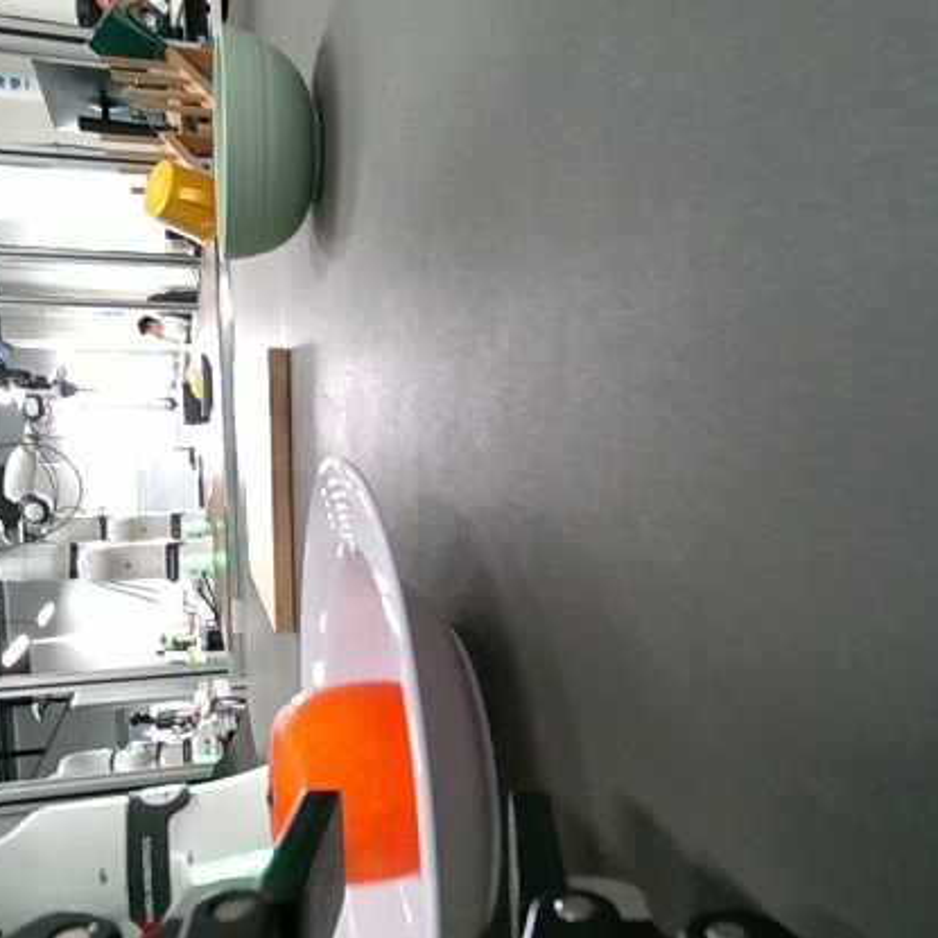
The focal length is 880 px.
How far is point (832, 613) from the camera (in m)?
0.117
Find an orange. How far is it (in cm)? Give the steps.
Position in the image: (342, 735)
Opposite edges: (335, 687), (348, 880)
Apparent span = √((348 - 335)² + (880 - 687)²) = 193 px
Physical span ≈ 6.0 cm
Distance = focal length · physical span / apparent span = 880 · 6.0 / 193 = 27.4 cm
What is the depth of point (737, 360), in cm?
13.5
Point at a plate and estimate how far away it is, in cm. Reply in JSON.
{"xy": [405, 936], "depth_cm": 30.7}
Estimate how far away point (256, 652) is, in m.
1.130
